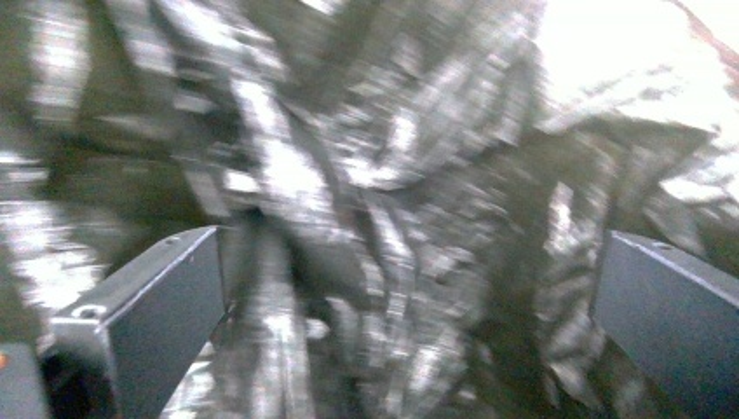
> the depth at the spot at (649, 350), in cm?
7.8 centimetres or so.
